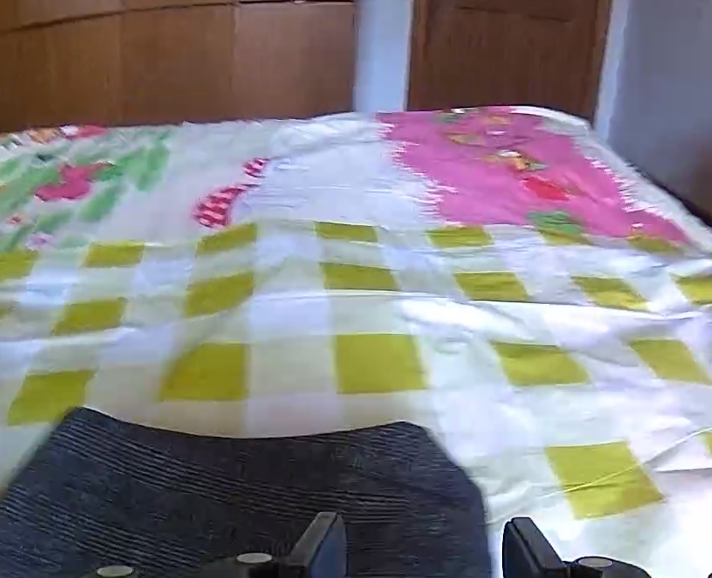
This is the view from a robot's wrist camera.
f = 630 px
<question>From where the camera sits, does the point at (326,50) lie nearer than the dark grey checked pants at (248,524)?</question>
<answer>Nope</answer>
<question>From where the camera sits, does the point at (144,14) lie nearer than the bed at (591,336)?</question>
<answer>Nope</answer>
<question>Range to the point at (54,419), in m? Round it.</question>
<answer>0.37 m</answer>
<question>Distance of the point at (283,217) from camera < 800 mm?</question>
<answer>Yep</answer>
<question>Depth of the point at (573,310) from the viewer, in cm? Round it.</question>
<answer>49 cm</answer>
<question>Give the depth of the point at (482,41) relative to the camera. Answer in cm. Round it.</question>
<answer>266 cm</answer>
